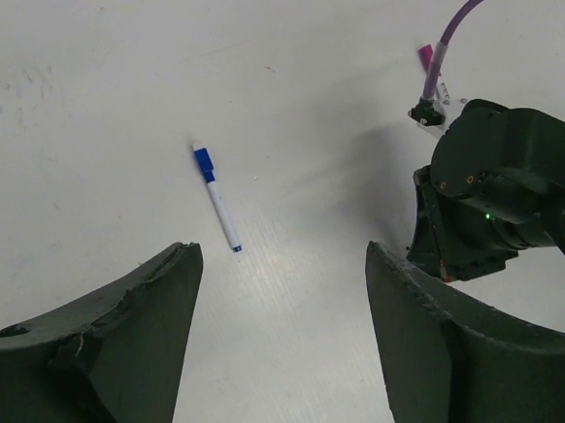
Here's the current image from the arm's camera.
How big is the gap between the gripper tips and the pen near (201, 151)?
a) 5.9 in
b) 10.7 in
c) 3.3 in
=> b) 10.7 in
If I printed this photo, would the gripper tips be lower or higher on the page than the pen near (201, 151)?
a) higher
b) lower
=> b) lower
